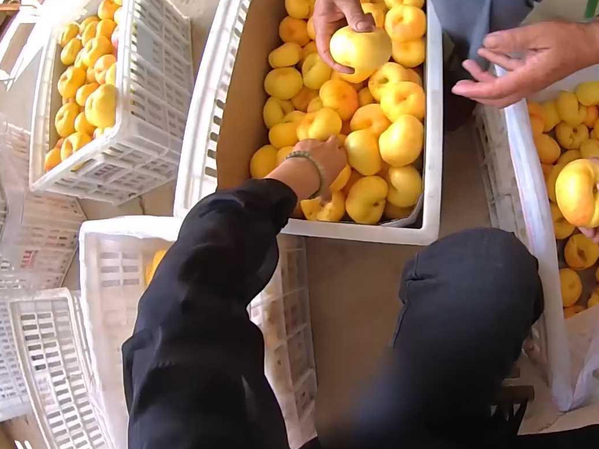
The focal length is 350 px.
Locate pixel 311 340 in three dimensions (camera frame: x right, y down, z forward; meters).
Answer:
(0.019, 0.242, 0.714)

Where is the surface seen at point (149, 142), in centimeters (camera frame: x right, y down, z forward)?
(-30.8, -15.4, 65.1)

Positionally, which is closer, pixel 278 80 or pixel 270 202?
pixel 270 202

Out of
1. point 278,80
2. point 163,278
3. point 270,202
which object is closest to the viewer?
point 163,278

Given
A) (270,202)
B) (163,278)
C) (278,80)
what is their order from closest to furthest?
(163,278) → (270,202) → (278,80)

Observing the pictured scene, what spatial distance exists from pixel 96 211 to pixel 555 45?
3.643 ft

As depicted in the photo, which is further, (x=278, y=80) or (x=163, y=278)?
(x=278, y=80)

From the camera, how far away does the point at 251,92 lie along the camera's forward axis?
60.3cm

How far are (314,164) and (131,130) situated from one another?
15.30 inches

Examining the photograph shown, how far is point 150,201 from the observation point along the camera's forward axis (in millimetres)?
887

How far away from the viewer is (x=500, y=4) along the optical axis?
0.778ft

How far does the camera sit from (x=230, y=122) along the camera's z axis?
0.556 m

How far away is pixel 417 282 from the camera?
316mm

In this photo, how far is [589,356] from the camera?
11.95 inches

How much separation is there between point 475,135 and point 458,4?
38.9cm

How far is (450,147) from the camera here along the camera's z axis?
62.8 centimetres

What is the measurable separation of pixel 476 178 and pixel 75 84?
0.917 metres

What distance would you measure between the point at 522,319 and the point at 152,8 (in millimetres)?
948

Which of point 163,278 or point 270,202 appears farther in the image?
point 270,202

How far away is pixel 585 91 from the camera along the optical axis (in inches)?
17.53

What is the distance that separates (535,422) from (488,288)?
0.568 m

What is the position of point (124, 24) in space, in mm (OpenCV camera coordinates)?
(-384, -388, 579)

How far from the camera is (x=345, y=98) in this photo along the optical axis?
58.0 centimetres
